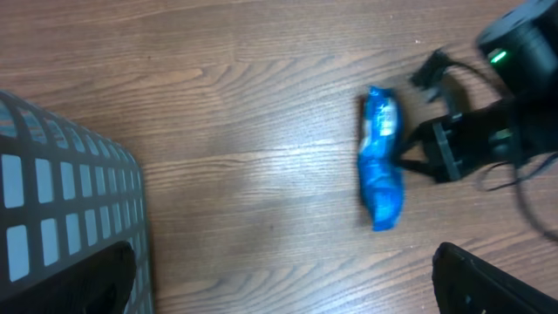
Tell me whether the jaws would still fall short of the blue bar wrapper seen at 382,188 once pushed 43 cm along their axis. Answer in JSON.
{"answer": false}
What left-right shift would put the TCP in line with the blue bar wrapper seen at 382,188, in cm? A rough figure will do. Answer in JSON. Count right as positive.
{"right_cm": 13}
